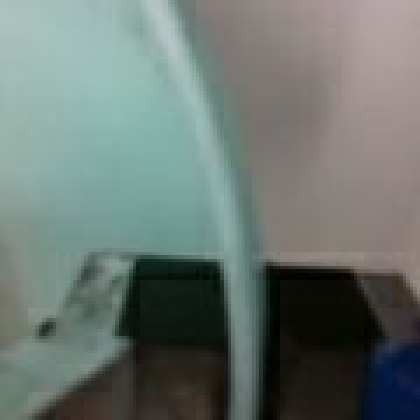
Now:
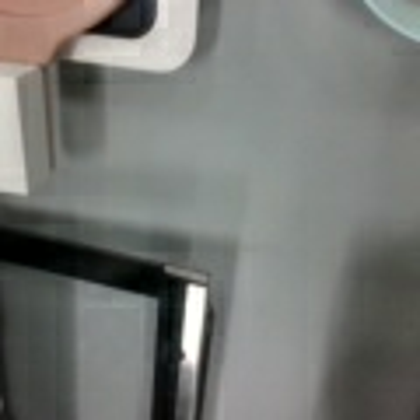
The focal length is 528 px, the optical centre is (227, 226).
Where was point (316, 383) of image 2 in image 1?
out of view
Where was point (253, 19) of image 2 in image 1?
out of view
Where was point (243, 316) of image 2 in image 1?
out of view
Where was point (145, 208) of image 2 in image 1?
out of view
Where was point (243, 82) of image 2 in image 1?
out of view
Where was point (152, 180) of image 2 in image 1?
out of view
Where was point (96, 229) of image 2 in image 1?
out of view
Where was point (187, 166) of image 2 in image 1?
out of view
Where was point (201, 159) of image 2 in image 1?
out of view
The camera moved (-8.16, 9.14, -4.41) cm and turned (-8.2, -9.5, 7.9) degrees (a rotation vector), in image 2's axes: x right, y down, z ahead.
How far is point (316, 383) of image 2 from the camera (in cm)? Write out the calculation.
Same point in image 1: out of view, so can't triangulate
Depth by eye: about 38.5 cm
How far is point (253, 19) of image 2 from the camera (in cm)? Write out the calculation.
Same point in image 1: out of view, so can't triangulate
Depth by eye: about 28.3 cm
